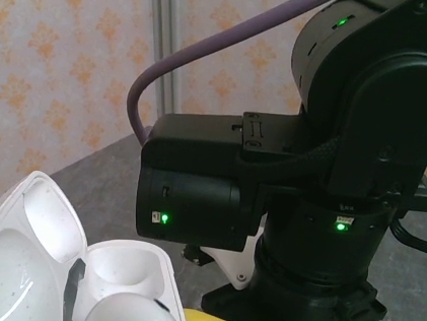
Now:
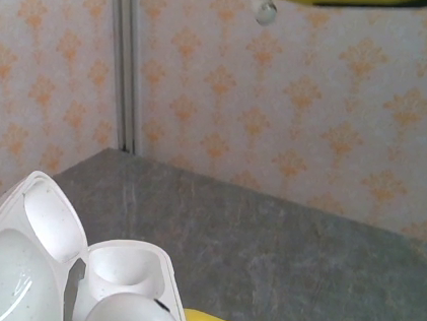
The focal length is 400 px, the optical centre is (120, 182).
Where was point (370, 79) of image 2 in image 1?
hidden
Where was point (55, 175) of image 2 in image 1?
[95, 152]
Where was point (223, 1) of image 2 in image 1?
out of view
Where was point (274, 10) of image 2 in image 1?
moved
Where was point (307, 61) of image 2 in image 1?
hidden
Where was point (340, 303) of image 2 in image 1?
[379, 269]
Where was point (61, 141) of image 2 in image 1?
[102, 118]
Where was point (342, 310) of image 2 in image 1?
[381, 276]
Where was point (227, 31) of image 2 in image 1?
[267, 3]
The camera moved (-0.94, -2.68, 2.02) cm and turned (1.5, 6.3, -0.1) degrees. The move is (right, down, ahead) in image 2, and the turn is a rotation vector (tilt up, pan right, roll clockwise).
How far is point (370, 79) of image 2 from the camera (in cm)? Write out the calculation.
Match in image 1: hidden, so can't triangulate
Estimated depth ≈ 56.0 cm
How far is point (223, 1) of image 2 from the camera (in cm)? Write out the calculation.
Match in image 1: out of view, so can't triangulate
Estimated depth ≈ 64.4 cm
